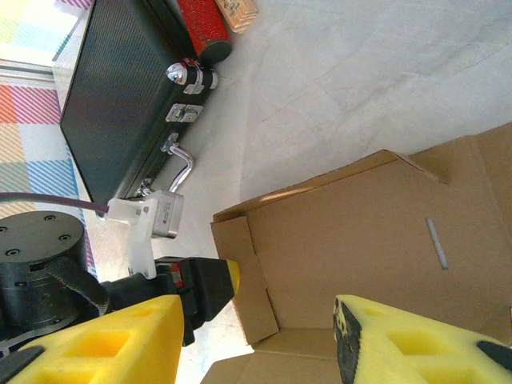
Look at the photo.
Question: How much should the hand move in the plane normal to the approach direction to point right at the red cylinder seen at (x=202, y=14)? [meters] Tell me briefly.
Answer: The gripper should go 0.055 meters left and 0.096 meters up.

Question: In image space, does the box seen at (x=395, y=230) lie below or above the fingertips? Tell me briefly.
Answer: The box seen at (x=395, y=230) appears above the fingertips in the picture.

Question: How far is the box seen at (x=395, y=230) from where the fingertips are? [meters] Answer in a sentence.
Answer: The separation between the fingertips and the box seen at (x=395, y=230) measures 0.197 meters.

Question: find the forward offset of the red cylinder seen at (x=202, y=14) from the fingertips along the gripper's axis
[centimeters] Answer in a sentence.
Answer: Projected onto the approach axis, the distance from the fingertips to the red cylinder seen at (x=202, y=14) comes to 30.1 centimeters.

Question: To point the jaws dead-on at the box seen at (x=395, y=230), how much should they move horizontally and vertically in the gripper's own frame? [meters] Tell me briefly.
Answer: You'd move 0.114 meters right and 0.066 meters down.

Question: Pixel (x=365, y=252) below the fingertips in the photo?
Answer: No.

